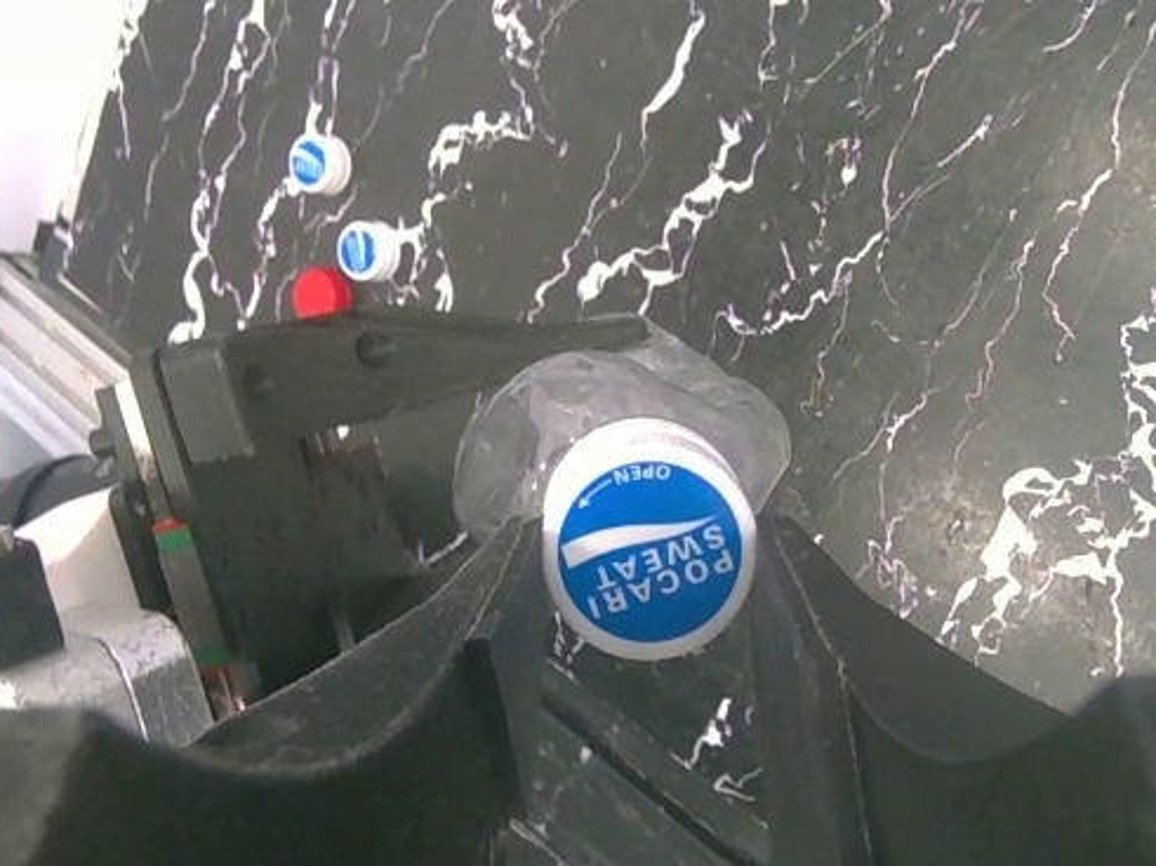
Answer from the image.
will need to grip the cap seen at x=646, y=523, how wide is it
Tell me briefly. 27 mm or so.
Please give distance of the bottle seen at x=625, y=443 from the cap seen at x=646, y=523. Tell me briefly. Estimated: 11 mm.
